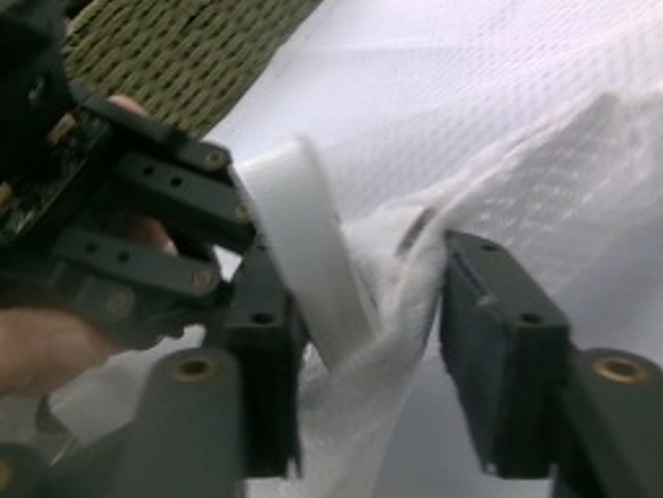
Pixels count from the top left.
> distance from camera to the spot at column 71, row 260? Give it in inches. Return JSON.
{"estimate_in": 6.1}
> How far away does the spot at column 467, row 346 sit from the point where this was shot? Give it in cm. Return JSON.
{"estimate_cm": 8.6}
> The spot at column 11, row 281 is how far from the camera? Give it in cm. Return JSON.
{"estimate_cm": 15.5}
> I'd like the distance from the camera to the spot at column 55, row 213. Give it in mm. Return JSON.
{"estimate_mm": 160}
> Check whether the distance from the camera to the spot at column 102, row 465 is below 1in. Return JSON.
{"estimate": false}
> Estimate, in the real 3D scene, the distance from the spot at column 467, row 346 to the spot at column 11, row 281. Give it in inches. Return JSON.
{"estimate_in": 5.1}
